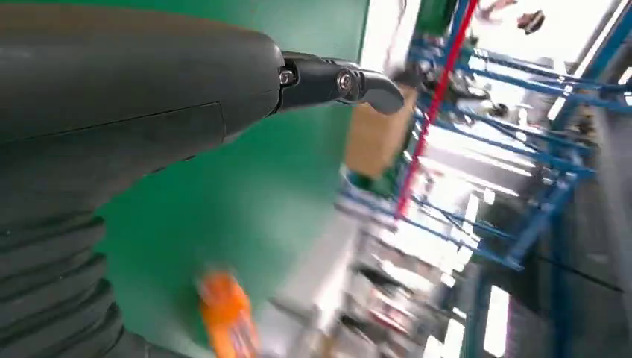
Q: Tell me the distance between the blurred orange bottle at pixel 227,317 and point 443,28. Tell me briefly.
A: 231 centimetres
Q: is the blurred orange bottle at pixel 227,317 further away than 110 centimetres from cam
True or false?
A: False
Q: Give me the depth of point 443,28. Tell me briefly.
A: About 218 centimetres.
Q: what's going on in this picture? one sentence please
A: a black gripper finger reaches over a green surface with a blurry orange object on it, with blue metal framework and bright lights in the background.
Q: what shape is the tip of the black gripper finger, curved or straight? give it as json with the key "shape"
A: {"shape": "curved"}
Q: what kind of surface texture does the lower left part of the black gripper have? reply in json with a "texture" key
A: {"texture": "ribbed"}
